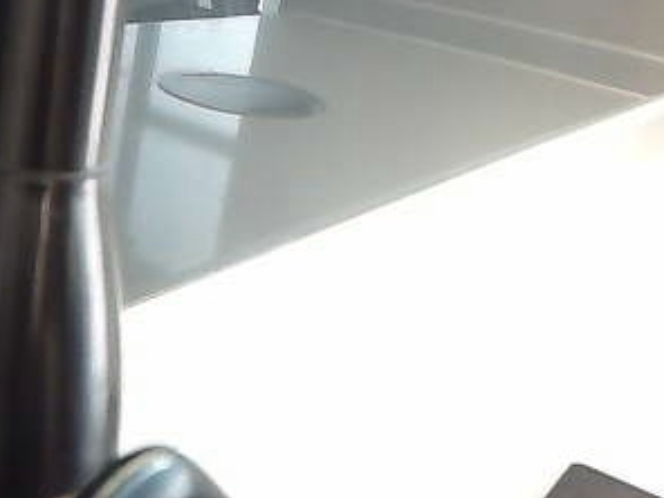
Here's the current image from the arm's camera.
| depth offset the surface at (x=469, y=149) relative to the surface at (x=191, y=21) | 0.261 m. |
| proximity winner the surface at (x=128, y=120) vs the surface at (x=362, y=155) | The surface at (x=128, y=120). |
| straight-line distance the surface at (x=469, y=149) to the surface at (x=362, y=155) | 0.135 m. |
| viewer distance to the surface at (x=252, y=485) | 0.354 m. |
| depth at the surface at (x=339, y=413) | 0.415 m. |
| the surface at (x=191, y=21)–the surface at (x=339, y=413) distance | 0.173 m. |
